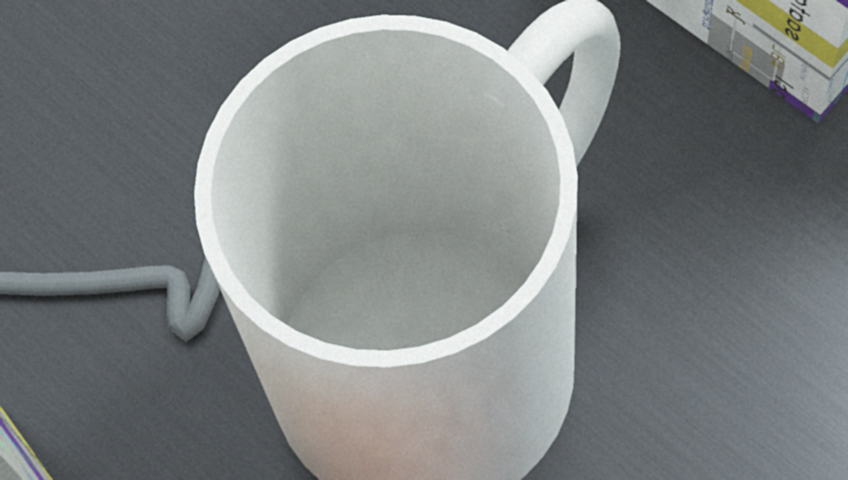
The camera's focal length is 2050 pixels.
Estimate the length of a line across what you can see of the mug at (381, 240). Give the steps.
Physical size: about 7.1 cm
Endpoints: (202, 240), (575, 240)
Size in the image = 575 - 202 = 373 px
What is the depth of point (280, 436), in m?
0.485
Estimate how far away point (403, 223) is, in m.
0.493
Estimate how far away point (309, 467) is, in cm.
47.8
